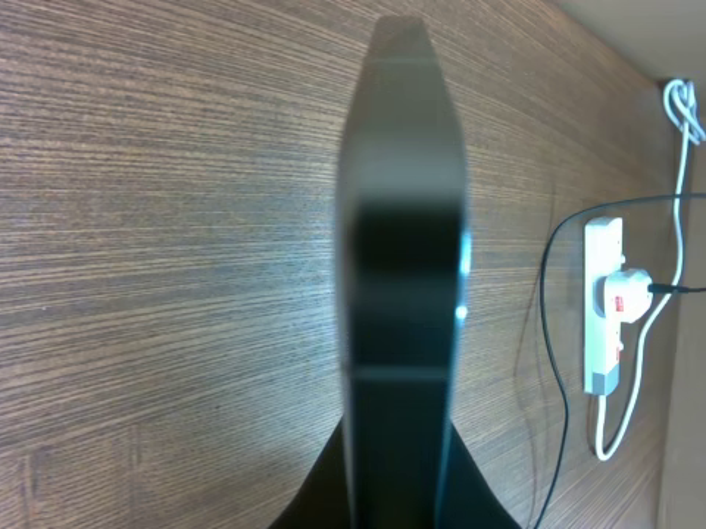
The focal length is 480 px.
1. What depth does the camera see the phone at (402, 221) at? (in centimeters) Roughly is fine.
The range from the camera to the phone at (402, 221) is 5 cm.
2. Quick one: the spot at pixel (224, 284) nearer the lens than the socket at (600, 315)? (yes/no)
yes
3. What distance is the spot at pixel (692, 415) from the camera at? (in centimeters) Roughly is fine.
Looking through the camera, the spot at pixel (692, 415) is about 79 cm away.
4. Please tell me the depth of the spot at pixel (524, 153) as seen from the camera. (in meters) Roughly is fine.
The camera is separated from the spot at pixel (524, 153) by 0.40 m.
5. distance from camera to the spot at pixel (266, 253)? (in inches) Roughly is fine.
Seen from the camera, the spot at pixel (266, 253) lies at a depth of 10 in.
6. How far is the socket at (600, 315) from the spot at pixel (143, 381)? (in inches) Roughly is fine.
The actual distance between the socket at (600, 315) and the spot at pixel (143, 381) is close to 18 in.
